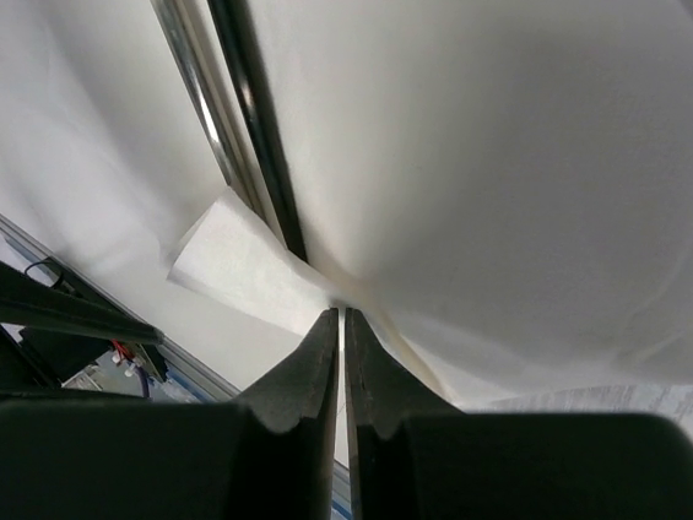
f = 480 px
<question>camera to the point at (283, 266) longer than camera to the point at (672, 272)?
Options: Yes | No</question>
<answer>Yes</answer>
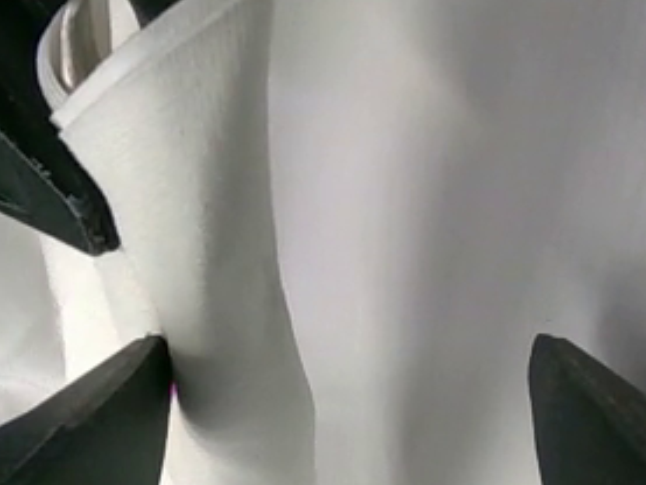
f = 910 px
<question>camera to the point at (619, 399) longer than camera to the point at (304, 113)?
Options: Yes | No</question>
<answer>No</answer>
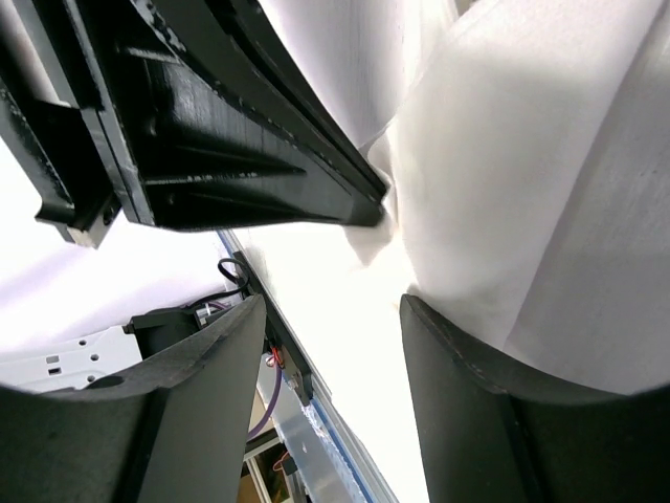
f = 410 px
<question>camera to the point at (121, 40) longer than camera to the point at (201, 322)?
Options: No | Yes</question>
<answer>No</answer>
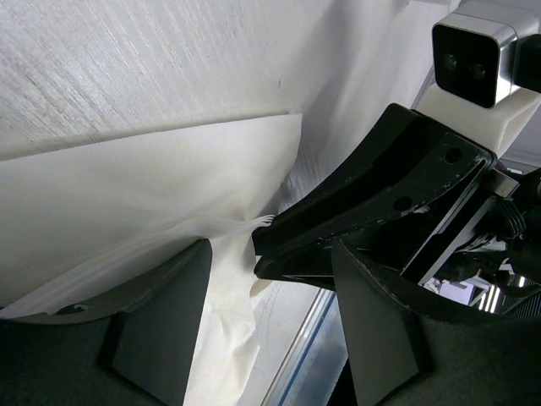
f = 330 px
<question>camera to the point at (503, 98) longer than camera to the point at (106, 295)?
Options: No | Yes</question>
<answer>Yes</answer>
